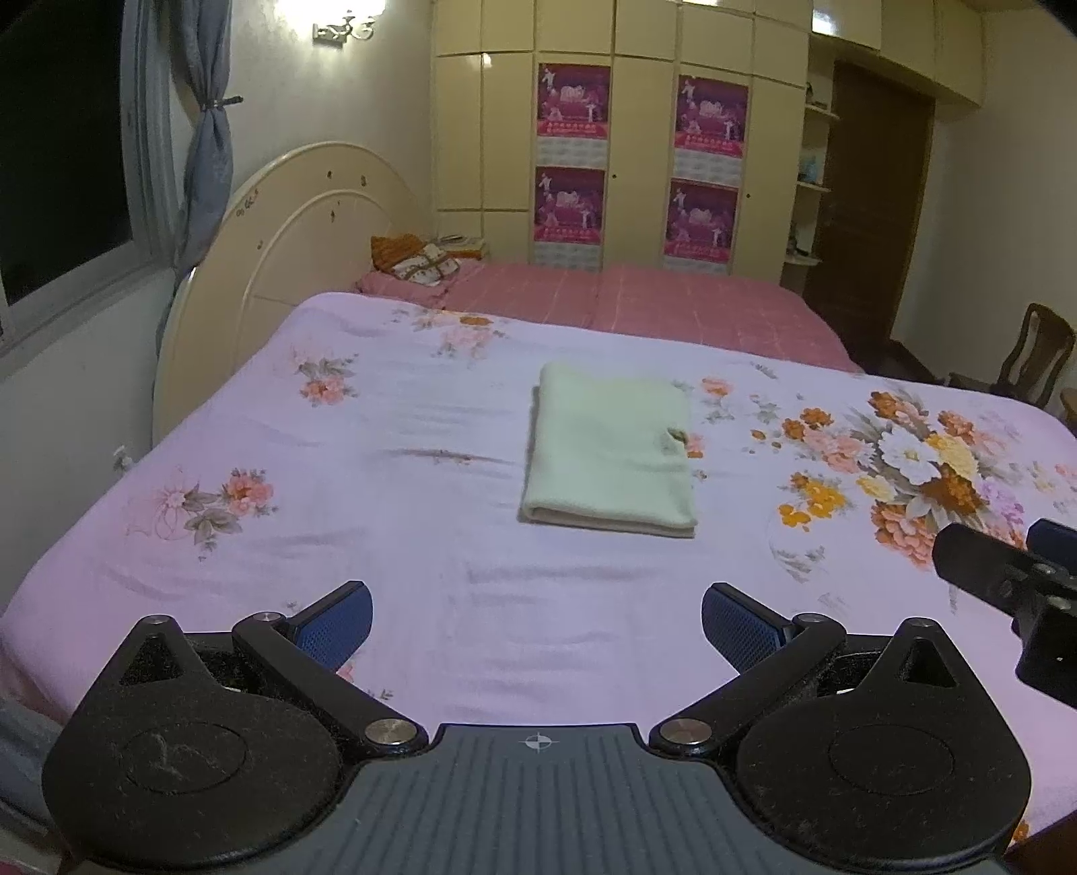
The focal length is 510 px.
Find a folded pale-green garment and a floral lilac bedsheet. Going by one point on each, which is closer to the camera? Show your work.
Folded pale-green garment: at (611, 453), depth ≈ 59.2 cm
Floral lilac bedsheet: at (377, 512), depth ≈ 50.1 cm
Comparison: 50.1 < 59.2
Closer to the camera: floral lilac bedsheet
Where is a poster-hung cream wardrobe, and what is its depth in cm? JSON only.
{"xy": [647, 135], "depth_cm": 222.2}
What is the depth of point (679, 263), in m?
2.637
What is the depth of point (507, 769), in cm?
5.5
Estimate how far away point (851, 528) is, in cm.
51.1
